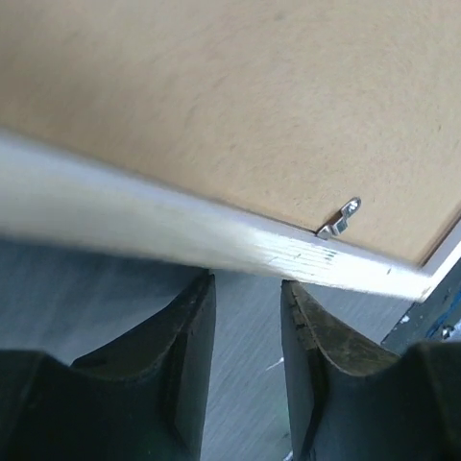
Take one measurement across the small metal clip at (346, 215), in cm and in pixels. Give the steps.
Actual size ≈ 2.2 cm
Edges: (322, 238), (360, 202)
Size in pixels = sqrt((360 - 322)^2 + (238 - 202)^2) = 52 px
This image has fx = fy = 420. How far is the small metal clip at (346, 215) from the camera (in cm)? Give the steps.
Depth = focal length * actual size / size in pixels = 420 * 2.2 / 52 = 17.8 cm
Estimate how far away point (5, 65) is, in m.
0.078
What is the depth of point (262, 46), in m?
0.106
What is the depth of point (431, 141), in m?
0.176
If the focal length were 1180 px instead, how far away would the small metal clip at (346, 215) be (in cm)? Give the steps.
Depth = focal length * actual size / size in pixels = 1180 * 2.2 / 52 = 49.9 cm
